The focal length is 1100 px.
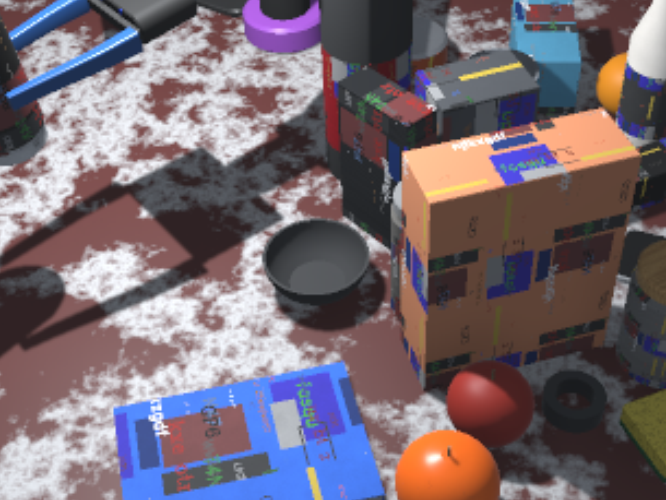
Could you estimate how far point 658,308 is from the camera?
87.9 cm

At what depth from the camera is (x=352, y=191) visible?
3.508ft

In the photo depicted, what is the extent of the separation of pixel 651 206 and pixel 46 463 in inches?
24.62

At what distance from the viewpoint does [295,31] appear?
129.0 centimetres

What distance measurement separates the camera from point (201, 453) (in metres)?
0.898

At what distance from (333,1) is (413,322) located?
0.301 meters

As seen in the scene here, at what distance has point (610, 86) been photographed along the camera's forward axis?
116.6cm

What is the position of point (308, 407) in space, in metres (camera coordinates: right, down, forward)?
(-0.020, 0.131, 0.927)

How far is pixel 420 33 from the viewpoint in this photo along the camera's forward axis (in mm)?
1270

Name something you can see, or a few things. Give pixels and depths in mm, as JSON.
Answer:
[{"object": "box", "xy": [549, 46], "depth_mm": 1179}, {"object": "bottle", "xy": [660, 55], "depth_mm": 1044}]

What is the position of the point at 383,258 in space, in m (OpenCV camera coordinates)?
(0.048, 0.008, 1.065)

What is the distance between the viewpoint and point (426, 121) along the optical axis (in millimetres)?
959

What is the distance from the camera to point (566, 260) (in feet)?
2.902
